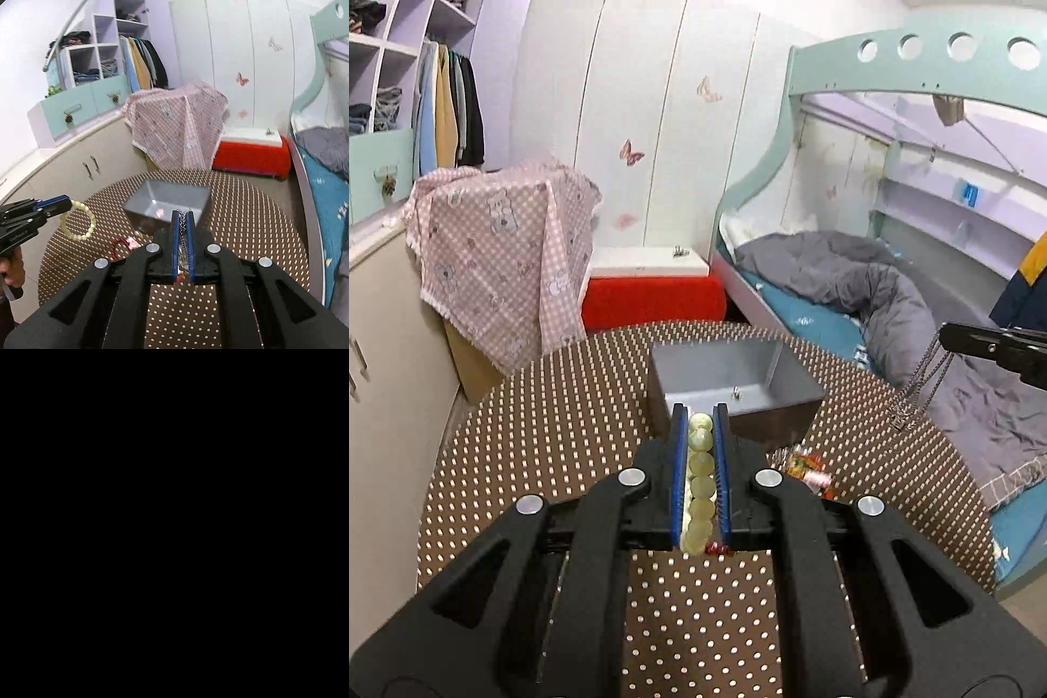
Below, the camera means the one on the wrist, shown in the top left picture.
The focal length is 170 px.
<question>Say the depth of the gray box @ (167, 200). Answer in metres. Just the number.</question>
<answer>0.368</answer>
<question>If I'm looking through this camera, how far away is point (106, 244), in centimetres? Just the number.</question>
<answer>30.1</answer>
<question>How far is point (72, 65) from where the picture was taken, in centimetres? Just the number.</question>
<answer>82.7</answer>
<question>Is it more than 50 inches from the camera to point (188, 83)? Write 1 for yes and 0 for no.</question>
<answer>1</answer>
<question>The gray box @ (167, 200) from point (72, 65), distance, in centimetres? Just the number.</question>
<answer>120.2</answer>
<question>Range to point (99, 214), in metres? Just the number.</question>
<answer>0.380</answer>
